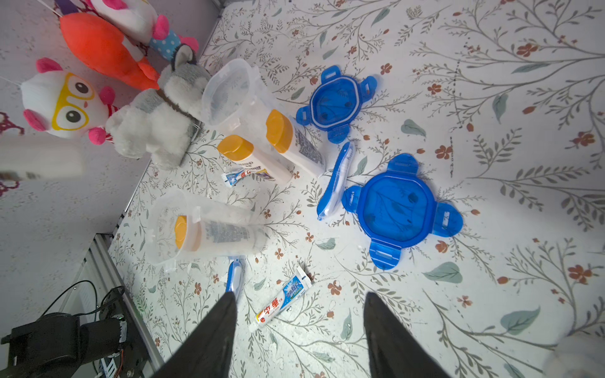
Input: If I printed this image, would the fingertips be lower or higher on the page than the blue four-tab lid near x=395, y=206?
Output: Lower.
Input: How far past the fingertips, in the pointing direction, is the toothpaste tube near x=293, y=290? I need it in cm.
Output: 13.4 cm.
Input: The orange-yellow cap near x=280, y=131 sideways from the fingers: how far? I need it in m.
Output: 0.022 m to the left.
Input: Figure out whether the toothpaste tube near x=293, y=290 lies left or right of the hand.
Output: Left.
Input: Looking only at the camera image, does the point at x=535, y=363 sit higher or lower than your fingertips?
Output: Lower.
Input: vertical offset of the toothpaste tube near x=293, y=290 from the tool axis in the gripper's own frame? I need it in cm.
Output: 15.9 cm down.
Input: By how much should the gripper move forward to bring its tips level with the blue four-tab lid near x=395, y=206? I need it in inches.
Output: 6.1 in.
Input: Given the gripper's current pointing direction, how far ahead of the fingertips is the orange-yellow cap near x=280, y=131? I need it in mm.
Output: 155 mm.
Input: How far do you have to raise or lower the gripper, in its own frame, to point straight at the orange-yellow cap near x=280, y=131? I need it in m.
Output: 0.036 m up.
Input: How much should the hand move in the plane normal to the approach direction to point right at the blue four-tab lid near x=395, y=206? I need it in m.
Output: 0.114 m to the right and 0.048 m down.
